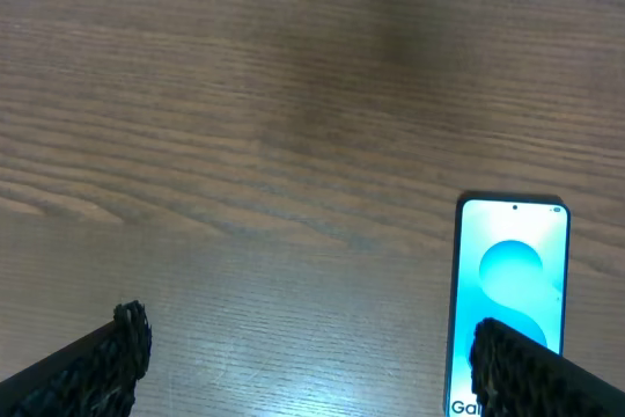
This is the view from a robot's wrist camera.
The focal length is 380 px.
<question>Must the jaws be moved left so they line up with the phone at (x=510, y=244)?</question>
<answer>No.</answer>
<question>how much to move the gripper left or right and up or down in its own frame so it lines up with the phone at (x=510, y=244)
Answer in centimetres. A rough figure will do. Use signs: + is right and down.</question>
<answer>(14, 6)</answer>
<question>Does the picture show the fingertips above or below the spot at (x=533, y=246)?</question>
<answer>Below.</answer>
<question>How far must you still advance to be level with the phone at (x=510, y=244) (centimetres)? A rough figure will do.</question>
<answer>15</answer>
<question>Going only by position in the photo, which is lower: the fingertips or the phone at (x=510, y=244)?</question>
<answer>The fingertips.</answer>
